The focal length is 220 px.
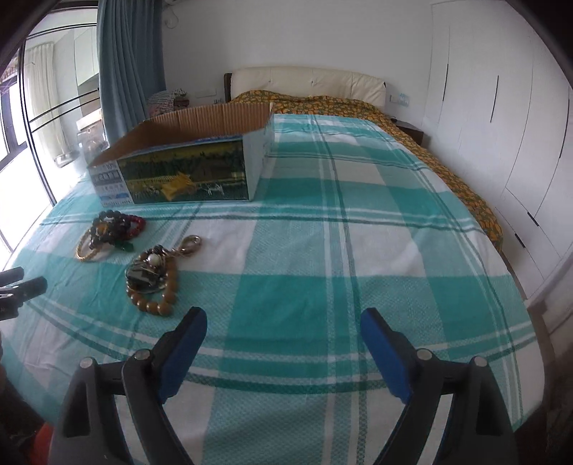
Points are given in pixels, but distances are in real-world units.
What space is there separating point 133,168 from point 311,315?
27.8 centimetres

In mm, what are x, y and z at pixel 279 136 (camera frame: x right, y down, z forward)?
(-6, -250, 452)

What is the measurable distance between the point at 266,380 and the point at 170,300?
9.9 centimetres

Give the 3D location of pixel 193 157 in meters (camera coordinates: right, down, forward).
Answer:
(-0.102, -0.102, 0.222)

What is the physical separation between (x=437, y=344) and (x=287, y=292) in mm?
135

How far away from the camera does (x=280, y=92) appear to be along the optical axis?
182.5cm

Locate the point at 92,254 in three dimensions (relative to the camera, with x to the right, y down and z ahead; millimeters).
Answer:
(-232, 8, 195)

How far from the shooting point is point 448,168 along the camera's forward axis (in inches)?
67.55

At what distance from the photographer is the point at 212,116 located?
35.2 centimetres

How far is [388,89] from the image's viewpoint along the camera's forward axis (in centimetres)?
183.8

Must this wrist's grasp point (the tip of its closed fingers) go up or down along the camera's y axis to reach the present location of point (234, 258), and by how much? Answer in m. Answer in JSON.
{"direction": "up", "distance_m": 0.027}

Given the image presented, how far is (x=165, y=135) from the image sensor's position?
37.6 centimetres

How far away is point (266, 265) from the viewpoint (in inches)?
7.67

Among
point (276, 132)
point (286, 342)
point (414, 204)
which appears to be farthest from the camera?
point (276, 132)

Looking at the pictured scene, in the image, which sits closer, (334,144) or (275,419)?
(275,419)

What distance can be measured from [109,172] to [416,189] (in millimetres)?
468

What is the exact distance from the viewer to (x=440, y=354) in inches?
4.89

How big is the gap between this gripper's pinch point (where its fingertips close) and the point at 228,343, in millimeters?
53

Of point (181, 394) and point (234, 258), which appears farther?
point (234, 258)

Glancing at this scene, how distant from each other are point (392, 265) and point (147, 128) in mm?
508

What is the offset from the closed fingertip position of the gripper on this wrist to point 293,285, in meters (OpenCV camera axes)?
(0.008, -0.005, 0.050)

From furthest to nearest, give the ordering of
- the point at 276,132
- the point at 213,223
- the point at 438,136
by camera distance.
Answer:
the point at 438,136, the point at 276,132, the point at 213,223

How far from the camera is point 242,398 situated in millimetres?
115

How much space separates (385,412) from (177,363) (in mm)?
129

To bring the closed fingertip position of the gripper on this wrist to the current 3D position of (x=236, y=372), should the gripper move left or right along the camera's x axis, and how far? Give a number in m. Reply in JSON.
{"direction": "left", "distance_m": 0.032}

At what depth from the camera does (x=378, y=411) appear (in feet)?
0.339
